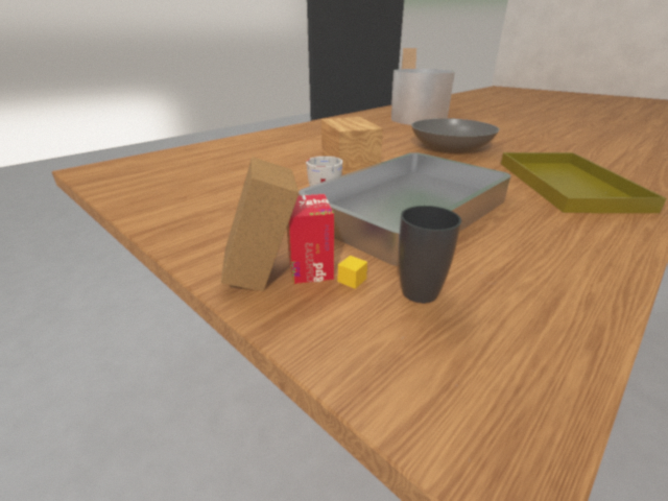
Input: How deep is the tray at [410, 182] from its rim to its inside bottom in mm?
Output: 33
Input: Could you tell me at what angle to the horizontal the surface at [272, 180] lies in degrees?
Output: 21
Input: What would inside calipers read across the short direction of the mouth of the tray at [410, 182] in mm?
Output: 165
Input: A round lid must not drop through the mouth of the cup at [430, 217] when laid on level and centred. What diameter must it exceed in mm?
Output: 48
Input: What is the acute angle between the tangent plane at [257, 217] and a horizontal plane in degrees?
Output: 90
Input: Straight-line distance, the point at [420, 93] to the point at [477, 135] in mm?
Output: 247
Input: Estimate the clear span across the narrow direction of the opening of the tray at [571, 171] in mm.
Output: 132
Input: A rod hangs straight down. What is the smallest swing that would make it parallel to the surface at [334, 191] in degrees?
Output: 0
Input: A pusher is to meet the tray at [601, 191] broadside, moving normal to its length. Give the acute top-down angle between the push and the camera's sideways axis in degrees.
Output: 1
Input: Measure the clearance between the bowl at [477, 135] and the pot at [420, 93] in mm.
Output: 155
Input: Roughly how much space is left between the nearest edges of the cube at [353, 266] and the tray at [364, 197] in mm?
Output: 40
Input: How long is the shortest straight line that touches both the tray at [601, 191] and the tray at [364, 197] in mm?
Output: 66
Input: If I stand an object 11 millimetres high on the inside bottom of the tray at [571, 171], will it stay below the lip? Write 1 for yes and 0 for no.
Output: 1
